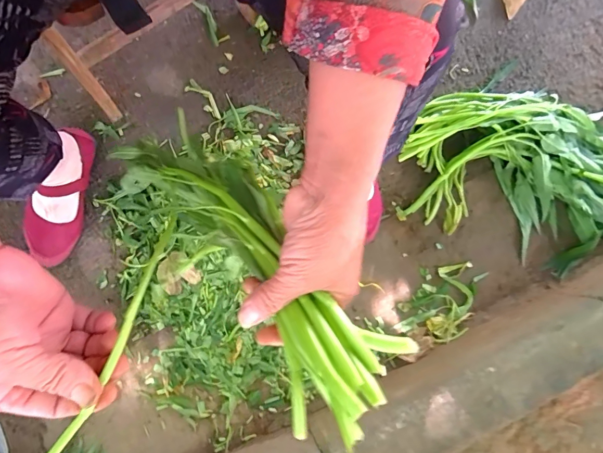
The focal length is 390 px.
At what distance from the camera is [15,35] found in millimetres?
310

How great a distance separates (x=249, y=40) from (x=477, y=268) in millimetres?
610

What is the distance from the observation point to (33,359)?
21.1 cm

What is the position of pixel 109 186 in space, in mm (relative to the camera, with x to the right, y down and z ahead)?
(-343, -72, 654)

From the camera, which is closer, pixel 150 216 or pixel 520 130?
pixel 150 216

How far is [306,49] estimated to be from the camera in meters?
0.260

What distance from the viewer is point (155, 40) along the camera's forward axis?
68.7cm

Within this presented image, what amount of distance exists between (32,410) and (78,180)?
0.470 m

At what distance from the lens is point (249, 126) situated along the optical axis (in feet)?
2.340

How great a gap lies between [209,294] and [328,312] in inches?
17.35

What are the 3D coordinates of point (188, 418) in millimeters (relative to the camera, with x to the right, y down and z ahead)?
(-196, 324, 660)

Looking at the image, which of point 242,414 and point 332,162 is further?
point 242,414

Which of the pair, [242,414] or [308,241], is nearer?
[308,241]

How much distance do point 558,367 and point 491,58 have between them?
22.58 inches

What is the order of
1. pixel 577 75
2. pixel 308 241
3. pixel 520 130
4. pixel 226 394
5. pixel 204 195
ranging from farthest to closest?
pixel 577 75 → pixel 520 130 → pixel 226 394 → pixel 204 195 → pixel 308 241

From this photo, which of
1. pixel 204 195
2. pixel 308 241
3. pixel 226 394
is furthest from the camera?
pixel 226 394

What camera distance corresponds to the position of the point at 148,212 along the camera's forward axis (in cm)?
66.2

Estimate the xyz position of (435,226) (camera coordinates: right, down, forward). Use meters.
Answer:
(0.245, -0.003, 0.750)

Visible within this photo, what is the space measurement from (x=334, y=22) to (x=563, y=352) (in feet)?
2.027

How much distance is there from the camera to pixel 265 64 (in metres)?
0.724

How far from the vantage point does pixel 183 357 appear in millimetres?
655

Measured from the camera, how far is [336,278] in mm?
268

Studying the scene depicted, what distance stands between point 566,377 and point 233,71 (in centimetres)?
73.9
